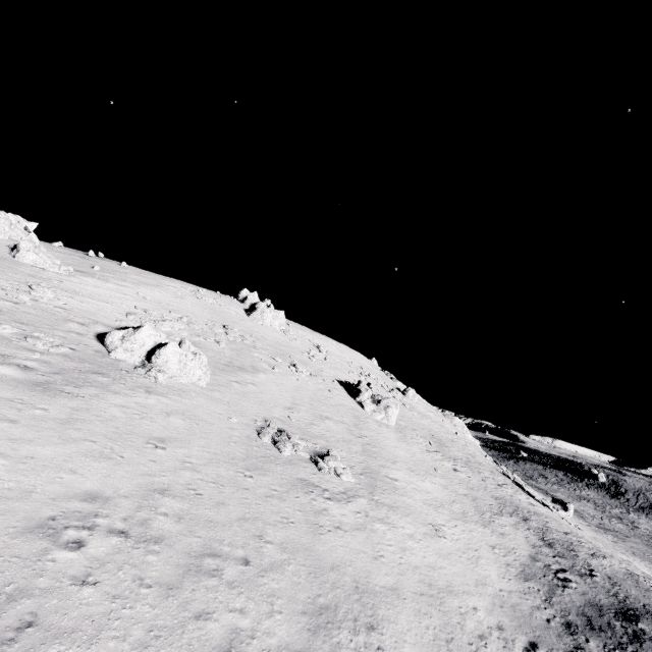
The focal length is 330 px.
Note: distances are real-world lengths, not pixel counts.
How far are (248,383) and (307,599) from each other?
725 inches

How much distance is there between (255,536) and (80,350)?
632 inches

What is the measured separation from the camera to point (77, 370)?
1814 centimetres

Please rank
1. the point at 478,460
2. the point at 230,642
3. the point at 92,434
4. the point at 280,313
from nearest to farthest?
1. the point at 230,642
2. the point at 92,434
3. the point at 478,460
4. the point at 280,313

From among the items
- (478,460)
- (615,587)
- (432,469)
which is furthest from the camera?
(478,460)

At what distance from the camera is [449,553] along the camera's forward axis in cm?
1825

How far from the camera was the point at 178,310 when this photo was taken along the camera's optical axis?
3712 centimetres

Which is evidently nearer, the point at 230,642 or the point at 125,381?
the point at 230,642

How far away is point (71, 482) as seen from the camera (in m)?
11.2

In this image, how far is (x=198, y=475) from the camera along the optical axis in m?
14.5

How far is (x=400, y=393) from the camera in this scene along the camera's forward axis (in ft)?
212

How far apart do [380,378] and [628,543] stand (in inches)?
1725

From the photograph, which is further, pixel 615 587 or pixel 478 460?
pixel 478 460

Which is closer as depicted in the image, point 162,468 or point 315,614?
point 315,614

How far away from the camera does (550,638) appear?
14602mm

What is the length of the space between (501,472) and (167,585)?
46.9 metres

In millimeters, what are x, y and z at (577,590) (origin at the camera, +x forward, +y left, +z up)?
(19172, -14768, -15547)

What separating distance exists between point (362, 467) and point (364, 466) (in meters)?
0.40

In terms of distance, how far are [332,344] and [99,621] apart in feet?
191

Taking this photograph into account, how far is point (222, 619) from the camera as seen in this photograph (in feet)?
29.9

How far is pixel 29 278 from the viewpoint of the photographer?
1088 inches

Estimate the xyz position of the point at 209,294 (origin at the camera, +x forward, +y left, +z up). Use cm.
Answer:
(4959, 1775, 473)

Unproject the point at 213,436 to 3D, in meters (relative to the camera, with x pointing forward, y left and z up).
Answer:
(18.16, 6.27, -6.16)
